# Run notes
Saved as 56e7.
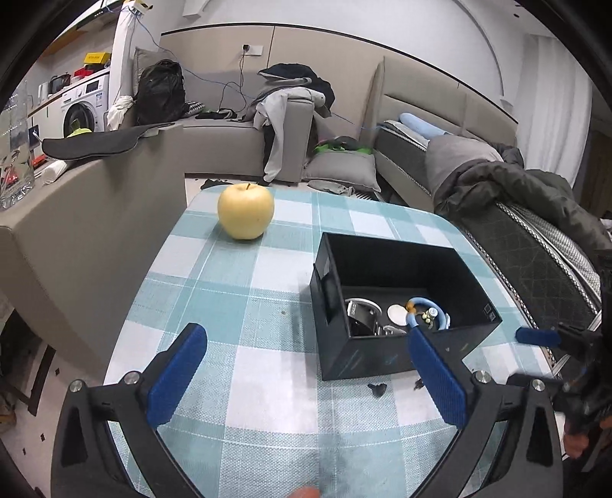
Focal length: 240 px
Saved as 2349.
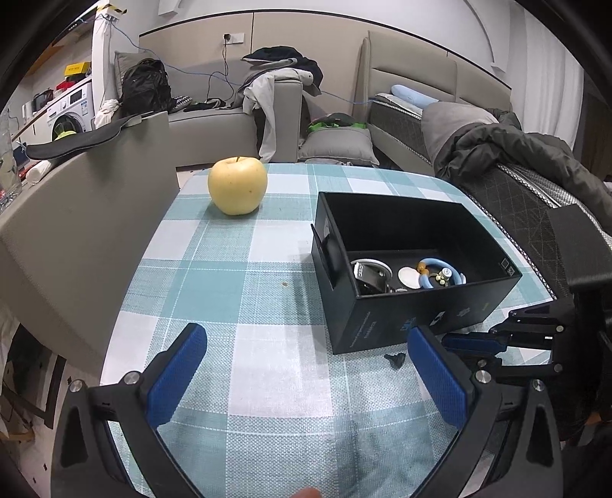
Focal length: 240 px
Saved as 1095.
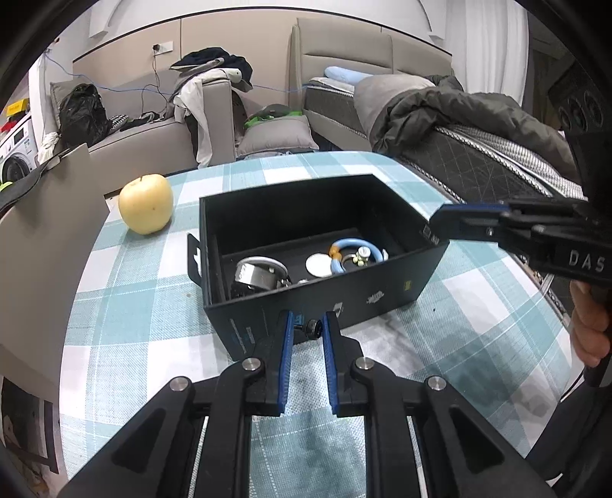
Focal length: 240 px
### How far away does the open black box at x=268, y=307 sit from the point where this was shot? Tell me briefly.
About 12.5 cm.

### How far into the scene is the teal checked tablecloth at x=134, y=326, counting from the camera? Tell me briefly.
16.8 cm.

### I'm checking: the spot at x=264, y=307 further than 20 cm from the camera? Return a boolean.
False

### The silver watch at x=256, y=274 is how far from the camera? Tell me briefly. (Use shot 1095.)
Close to 17.0 cm.

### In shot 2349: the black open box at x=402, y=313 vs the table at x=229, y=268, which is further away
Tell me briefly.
I think the table.

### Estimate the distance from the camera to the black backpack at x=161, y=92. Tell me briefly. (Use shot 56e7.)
Looks like 92.9 cm.

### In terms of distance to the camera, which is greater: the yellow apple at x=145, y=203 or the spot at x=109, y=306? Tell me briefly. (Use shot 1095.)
The yellow apple at x=145, y=203 is deeper.

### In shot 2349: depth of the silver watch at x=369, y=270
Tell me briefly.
Estimated at 18.4 cm.

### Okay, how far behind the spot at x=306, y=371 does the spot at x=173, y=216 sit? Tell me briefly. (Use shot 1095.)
It's 13.0 cm deeper.

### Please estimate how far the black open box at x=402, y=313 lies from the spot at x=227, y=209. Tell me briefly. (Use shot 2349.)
~22.5 cm

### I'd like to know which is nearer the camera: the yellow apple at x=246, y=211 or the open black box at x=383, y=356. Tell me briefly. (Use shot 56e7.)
Closer: the open black box

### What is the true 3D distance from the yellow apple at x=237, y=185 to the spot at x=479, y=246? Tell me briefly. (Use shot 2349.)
Roughly 27.4 cm in a straight line.

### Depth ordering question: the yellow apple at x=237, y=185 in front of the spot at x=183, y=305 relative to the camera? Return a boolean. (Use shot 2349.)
False

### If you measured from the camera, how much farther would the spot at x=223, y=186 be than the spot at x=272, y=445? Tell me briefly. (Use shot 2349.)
That's about 12.9 cm.

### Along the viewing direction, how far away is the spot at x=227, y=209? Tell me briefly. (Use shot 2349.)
I'd estimate 27.0 cm.

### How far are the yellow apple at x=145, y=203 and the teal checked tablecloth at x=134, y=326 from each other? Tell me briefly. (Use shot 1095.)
Somewhere around 13.7 cm.

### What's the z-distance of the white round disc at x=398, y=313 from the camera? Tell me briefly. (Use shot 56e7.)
Somewhere near 25.0 cm.

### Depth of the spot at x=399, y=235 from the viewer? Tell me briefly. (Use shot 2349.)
That's 24.6 cm.

